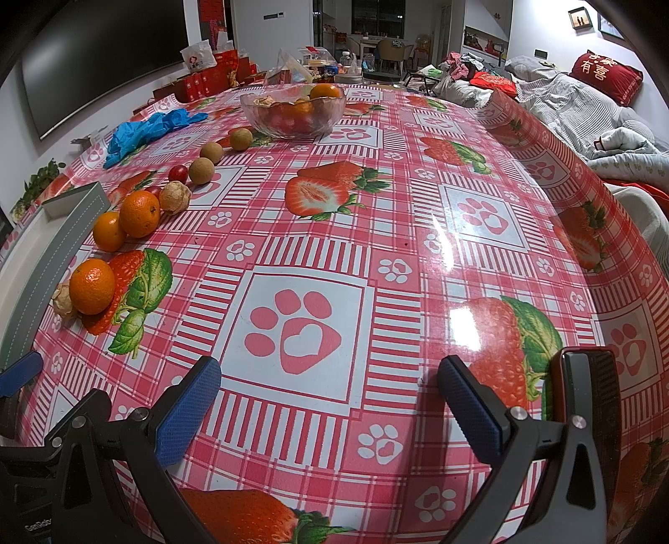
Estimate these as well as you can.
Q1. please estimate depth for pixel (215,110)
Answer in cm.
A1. around 38.6 cm

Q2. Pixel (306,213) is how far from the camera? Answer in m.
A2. around 0.175 m

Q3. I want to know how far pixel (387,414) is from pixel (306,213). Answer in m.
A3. around 0.137 m

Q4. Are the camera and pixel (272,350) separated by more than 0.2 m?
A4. no

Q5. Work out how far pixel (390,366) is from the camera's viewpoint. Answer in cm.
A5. around 11.3 cm

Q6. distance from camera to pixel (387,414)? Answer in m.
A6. around 0.100 m

